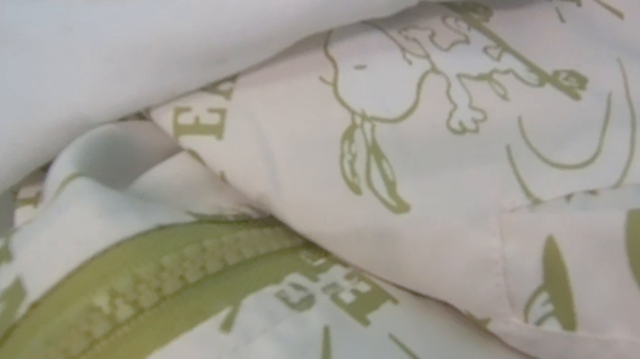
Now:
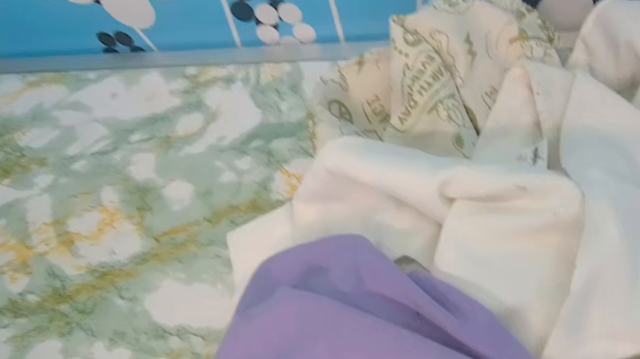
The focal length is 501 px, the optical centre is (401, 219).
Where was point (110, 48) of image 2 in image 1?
out of view
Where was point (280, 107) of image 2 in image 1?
hidden
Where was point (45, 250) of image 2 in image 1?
out of view
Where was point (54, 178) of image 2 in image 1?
out of view
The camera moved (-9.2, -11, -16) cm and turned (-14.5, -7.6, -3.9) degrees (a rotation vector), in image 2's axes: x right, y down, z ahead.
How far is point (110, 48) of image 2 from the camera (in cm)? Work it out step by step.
Match in image 1: out of view, so can't triangulate
Estimated depth: about 58.5 cm
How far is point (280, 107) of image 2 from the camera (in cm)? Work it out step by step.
Match in image 1: hidden, so can't triangulate
Estimated depth: about 48.8 cm
